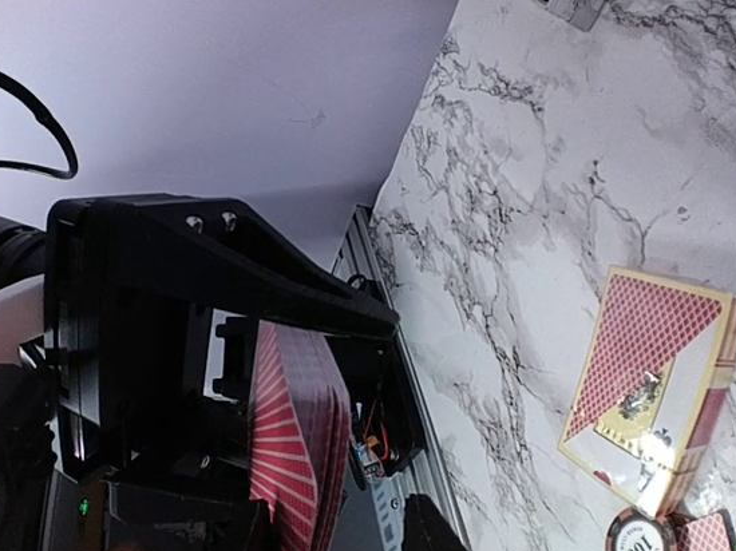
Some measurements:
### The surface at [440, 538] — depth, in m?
0.073 m

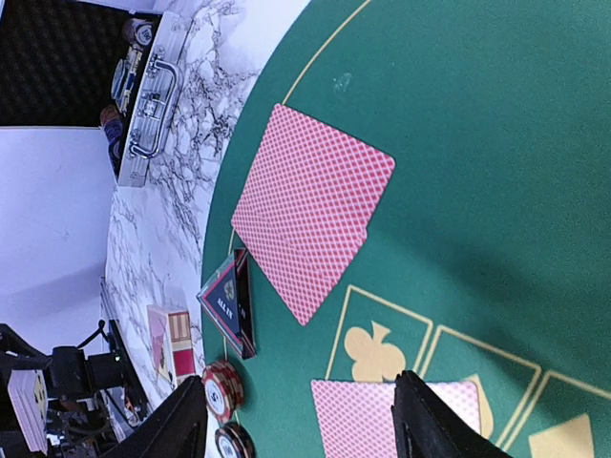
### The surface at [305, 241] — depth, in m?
0.164 m

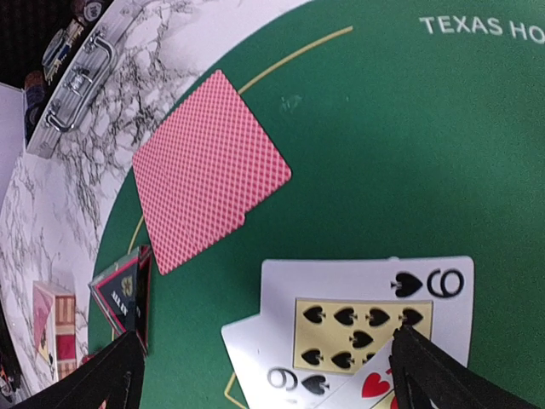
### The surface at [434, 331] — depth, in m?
0.090 m

